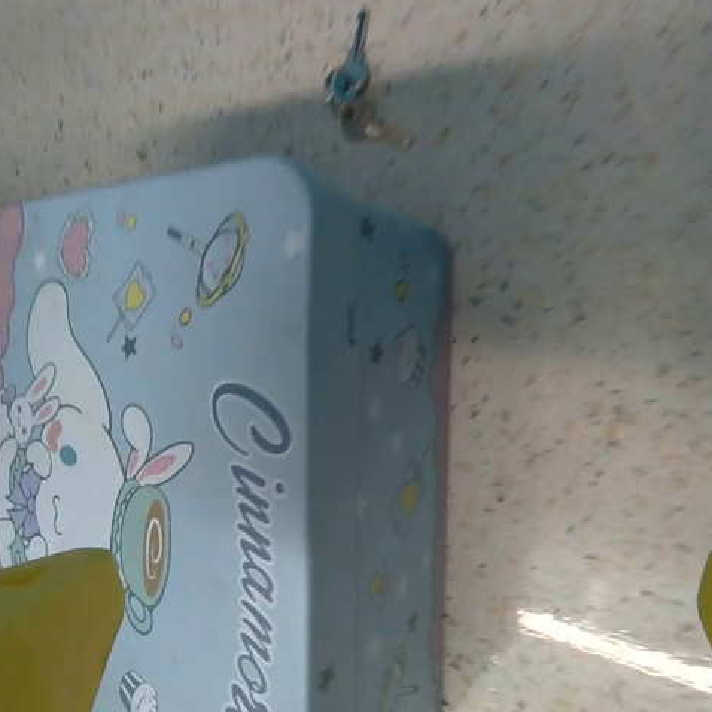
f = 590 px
If someone looks at this photo as it is, which side, left or right, should they search for the tin near (189, 444)? Left
Poking the tin near (189, 444) so it moves away from the image's vertical centre line: right or left side? Right
